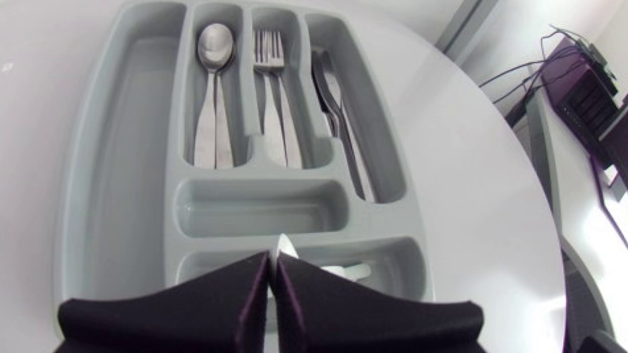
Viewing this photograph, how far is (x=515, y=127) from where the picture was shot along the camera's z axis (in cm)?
99.3

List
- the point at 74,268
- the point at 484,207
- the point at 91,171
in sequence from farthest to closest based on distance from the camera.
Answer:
the point at 484,207 > the point at 91,171 > the point at 74,268

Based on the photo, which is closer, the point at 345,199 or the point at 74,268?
the point at 74,268

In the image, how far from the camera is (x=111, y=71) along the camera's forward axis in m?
0.234

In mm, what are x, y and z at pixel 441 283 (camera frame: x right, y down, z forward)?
(130, 106, 269)

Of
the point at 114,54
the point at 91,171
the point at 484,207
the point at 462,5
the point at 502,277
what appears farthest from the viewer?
the point at 462,5

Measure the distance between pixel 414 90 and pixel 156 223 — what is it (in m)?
0.383

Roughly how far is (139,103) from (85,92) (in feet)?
0.235

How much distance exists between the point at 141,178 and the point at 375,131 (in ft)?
0.736

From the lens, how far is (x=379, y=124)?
290mm

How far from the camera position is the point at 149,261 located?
0.642ft

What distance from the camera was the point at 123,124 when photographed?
9.61 inches

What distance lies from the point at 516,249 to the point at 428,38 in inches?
27.77

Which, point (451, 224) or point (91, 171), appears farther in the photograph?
point (451, 224)

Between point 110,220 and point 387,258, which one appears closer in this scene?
point 110,220

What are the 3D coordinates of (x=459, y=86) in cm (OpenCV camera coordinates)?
(26.9, -16.2, 48.4)

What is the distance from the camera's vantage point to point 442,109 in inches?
16.47

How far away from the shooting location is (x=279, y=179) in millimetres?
217

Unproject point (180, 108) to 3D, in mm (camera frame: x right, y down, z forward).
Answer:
(-103, -54, 213)

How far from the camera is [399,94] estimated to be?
15.73 inches

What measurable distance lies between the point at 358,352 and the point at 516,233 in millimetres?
413

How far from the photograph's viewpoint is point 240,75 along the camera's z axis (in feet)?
0.940

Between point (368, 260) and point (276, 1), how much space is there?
426 mm
